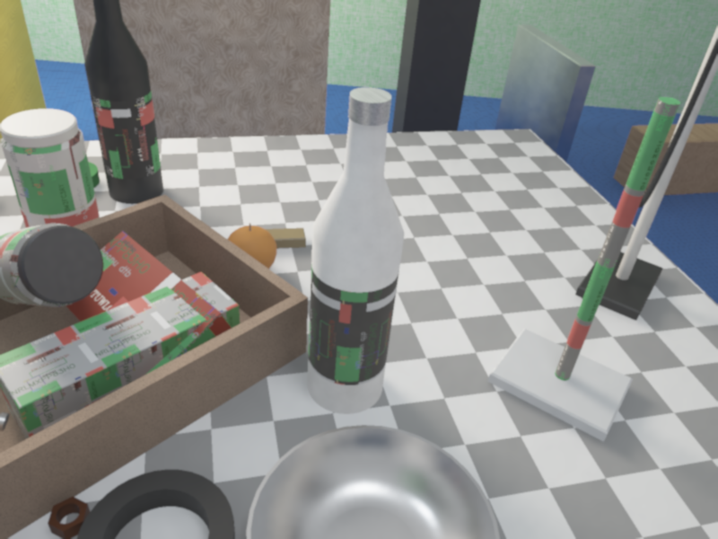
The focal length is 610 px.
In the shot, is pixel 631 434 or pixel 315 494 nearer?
pixel 315 494

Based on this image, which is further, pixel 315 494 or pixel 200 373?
pixel 200 373

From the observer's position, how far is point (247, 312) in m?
0.683

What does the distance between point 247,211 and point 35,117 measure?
284 mm

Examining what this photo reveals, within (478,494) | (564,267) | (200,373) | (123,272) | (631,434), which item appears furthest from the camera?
(564,267)

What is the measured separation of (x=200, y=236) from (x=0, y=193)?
369 mm

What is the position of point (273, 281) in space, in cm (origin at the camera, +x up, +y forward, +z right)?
(-1.2, 62.1, -8.7)

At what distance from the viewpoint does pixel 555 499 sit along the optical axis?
1.732 feet

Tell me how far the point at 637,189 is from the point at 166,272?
446 millimetres

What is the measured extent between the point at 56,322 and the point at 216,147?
0.460 m

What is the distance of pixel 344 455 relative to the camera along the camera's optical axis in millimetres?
521

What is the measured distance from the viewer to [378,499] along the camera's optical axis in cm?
51.0

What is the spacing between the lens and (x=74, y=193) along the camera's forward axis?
741 mm

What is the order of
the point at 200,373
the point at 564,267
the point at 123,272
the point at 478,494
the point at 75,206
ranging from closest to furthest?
the point at 478,494 < the point at 200,373 < the point at 123,272 < the point at 75,206 < the point at 564,267

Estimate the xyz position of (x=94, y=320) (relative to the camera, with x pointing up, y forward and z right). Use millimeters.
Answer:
(-47, 563, -244)

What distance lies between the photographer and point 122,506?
1.531 feet

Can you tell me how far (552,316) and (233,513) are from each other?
431 millimetres

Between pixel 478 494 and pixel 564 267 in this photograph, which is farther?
pixel 564 267

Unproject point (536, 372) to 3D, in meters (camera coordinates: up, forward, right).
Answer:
(-0.106, 0.629, 0.183)

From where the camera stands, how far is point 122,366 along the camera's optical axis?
53.0cm

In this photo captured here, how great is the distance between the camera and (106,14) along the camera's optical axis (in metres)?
0.730

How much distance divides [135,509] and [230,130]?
1.234 meters

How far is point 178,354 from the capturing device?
560 mm
